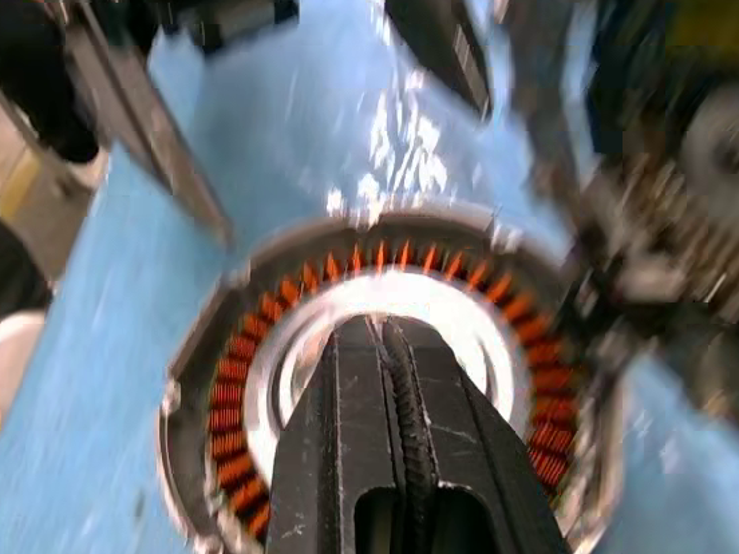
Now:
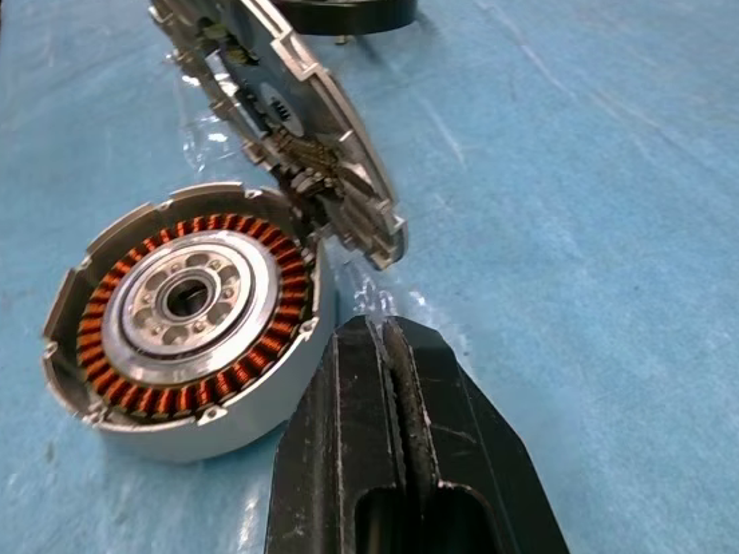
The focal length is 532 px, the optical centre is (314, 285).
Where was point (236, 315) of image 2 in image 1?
hidden
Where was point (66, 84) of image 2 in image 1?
hidden
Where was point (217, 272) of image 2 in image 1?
hidden
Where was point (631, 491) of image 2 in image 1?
out of view
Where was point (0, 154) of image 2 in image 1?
[169, 82]
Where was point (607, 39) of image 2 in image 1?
out of view
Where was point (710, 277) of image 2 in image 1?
out of view
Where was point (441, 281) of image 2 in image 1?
out of view
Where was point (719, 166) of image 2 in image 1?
out of view
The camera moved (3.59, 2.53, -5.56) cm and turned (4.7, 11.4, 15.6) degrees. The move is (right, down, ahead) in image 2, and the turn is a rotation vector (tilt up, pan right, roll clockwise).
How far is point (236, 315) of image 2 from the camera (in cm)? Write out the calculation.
Match in image 1: hidden, so can't triangulate
Depth by eye ~ 15.4 cm
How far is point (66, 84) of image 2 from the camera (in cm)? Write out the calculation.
Match in image 1: hidden, so can't triangulate
Depth by eye ~ 33.0 cm
